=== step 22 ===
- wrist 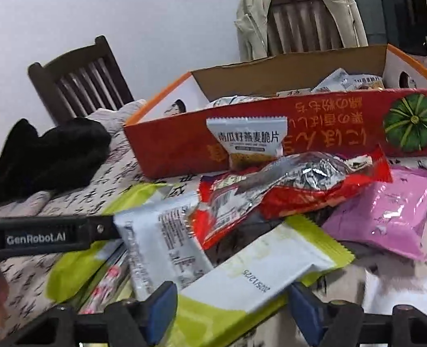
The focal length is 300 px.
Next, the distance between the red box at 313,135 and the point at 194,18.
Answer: 1606 millimetres
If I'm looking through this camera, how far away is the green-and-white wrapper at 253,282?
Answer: 154 millimetres
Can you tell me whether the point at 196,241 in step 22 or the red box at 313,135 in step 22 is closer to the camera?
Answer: the point at 196,241 in step 22
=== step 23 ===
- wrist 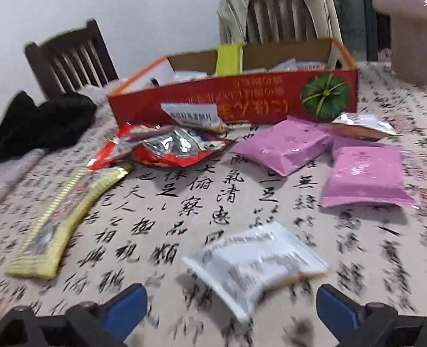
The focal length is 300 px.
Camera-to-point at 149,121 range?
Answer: 396 millimetres
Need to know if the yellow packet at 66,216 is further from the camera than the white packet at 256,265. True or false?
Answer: true
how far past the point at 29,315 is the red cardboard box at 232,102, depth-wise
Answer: 281 millimetres
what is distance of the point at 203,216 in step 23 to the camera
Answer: 247 millimetres
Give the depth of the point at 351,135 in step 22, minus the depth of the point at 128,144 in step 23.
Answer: -75 millimetres
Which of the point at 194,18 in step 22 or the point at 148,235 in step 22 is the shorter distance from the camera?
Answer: the point at 148,235 in step 22
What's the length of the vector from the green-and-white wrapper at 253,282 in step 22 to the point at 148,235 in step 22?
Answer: 74 millimetres
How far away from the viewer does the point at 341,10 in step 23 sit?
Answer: 1832 millimetres
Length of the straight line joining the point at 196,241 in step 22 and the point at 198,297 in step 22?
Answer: 39 millimetres
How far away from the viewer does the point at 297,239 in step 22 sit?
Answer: 173 millimetres
